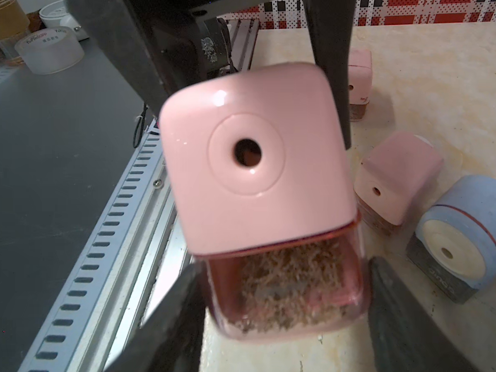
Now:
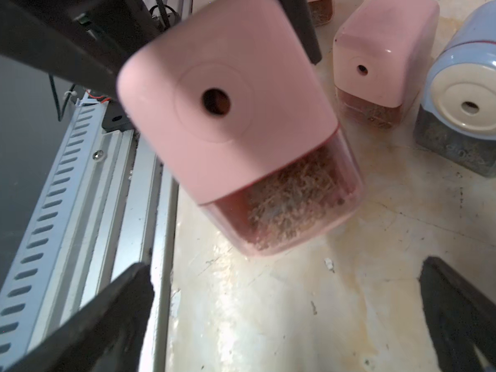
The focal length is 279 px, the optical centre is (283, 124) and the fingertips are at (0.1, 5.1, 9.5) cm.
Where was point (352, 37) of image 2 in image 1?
[373, 165]
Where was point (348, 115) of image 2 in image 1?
[360, 214]
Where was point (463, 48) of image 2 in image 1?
[448, 210]
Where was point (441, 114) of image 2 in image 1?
[428, 246]
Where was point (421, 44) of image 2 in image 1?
[423, 189]
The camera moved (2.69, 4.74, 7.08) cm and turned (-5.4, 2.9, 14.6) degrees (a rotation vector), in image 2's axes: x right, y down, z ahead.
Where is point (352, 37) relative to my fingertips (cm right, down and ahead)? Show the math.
In image 1: (373, 165)
Lens distortion: small, but non-square pixels can throw off triangulation
Depth ≈ 19.2 cm
Right of the camera ≈ 4.8 cm
Down from the camera ≈ -5.6 cm
From the fingertips = (right, down, depth) - fingertips = (4.8, -5.6, 19.2) - (0.1, 5.1, 9.5) = (4.7, -10.7, 9.7) cm
Would closing now pinch that exact spot? no
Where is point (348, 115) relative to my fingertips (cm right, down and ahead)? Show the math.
In image 1: (360, 214)
Lens distortion: small, but non-square pixels can throw off triangulation
Depth ≈ 23.9 cm
Right of the camera = (x - centre x) * depth / focal length = (348 - 283) * 23.9 / 279 = 5.6 cm
Down from the camera = (y - centre y) * depth / focal length = (115 - 124) * 23.9 / 279 = -0.8 cm
From the fingertips = (right, down, depth) - fingertips = (5.6, -0.8, 23.9) - (0.1, 5.1, 9.5) = (5.5, -5.9, 14.4) cm
Would closing now pinch that exact spot? no
